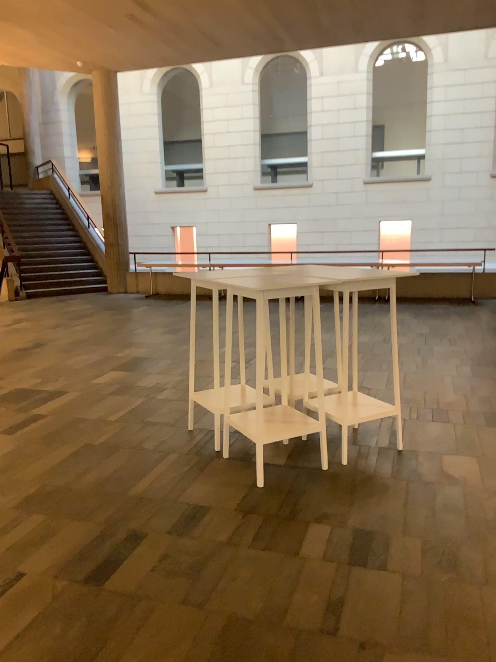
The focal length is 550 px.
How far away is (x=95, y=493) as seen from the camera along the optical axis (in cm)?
313

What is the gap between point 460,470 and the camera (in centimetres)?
330

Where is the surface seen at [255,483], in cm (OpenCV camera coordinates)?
(5, 92, 318)

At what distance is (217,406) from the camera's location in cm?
363

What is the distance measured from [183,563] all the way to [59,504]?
3.06 feet

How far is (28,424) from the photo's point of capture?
422 cm

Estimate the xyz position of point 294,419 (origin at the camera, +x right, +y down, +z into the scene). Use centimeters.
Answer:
(30, 60, 346)

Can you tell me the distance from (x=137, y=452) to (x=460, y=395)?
267 centimetres

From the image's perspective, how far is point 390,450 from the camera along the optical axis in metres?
3.63

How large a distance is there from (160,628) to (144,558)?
464 mm

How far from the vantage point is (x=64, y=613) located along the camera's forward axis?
216cm

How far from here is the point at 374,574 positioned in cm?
237

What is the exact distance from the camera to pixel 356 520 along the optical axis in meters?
2.81

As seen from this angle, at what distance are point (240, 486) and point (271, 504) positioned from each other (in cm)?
28

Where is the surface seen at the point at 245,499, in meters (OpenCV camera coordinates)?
(-0.01, 0.98, 3.08)

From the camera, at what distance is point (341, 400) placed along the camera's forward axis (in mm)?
3646

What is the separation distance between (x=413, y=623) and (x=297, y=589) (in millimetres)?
467
